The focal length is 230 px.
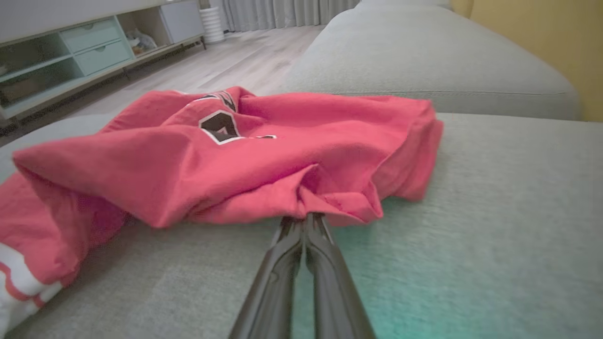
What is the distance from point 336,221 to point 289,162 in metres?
0.04

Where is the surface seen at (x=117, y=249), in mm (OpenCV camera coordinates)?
(-117, 38, 143)

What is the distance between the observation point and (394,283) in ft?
0.36

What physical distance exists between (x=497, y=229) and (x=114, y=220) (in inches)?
9.22

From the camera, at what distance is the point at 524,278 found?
105mm

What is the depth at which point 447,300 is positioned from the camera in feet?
0.34

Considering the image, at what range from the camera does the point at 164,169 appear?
0.14m

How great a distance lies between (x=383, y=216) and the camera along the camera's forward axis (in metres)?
0.14

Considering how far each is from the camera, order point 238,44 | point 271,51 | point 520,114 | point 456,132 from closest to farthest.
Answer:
point 456,132
point 520,114
point 271,51
point 238,44

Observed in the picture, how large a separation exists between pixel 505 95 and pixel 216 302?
1.648ft

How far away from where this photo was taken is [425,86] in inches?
15.55

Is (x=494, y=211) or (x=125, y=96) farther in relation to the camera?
(x=125, y=96)

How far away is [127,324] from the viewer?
111 millimetres

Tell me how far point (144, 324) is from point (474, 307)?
0.15m

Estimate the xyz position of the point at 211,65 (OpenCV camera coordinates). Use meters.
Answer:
(-0.790, -1.083, 2.013)

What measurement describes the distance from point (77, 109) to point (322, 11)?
111.02 inches

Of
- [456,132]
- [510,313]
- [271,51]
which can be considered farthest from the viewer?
[271,51]

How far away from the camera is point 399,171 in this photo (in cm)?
13.3

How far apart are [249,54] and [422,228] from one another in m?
2.43

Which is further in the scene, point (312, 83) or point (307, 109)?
point (312, 83)

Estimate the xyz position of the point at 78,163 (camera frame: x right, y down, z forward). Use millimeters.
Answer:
(-119, -14, 120)

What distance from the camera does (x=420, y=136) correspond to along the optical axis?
0.14 metres

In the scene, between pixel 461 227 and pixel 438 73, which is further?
pixel 438 73
